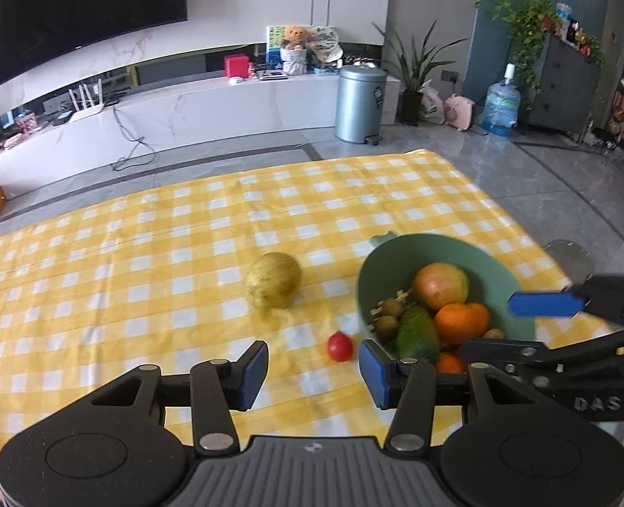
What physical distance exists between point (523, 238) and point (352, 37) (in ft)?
5.757

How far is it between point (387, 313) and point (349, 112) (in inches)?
56.83

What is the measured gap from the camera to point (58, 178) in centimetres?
136.7

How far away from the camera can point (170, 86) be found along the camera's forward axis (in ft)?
4.949

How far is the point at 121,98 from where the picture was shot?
1.409 meters

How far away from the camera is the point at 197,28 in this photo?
1.363 metres

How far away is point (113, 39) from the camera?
1.211 metres

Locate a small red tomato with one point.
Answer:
[340,346]

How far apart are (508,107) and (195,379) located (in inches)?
101.67

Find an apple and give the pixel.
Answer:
(441, 285)

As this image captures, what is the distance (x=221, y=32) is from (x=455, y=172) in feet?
5.032

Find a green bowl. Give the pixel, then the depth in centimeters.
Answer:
(481, 258), 34.3 centimeters

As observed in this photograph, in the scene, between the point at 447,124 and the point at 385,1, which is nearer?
the point at 385,1

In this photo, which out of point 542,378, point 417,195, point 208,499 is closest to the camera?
point 208,499

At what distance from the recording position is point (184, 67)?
1525 millimetres

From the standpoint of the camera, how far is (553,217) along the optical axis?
1.298m

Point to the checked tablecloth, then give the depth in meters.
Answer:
(138, 250), 0.433 meters

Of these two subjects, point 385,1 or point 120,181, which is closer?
point 120,181

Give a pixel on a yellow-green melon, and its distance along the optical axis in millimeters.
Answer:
[273,280], 332 millimeters

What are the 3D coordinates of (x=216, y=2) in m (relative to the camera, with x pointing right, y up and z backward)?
(-0.507, 1.352, -1.291)

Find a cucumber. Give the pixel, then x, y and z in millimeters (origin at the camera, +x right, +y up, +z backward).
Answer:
(418,333), at (87, -65, -250)

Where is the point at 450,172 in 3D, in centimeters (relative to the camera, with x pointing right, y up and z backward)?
(29.6, 17.6, -63.8)

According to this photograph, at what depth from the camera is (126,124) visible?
1373mm
